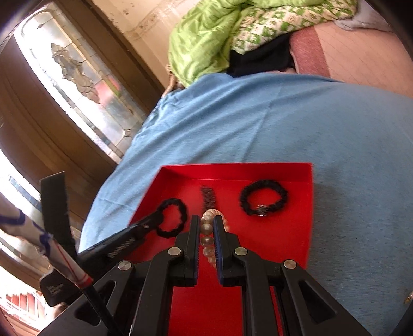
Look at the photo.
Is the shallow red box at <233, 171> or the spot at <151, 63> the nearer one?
The shallow red box at <233, 171>
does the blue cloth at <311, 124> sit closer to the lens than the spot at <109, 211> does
Yep
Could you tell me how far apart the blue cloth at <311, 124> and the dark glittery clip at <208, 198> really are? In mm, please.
218 mm
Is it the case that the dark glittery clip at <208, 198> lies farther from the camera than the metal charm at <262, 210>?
Yep
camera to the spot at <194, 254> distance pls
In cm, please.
8 cm
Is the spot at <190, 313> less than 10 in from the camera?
Yep
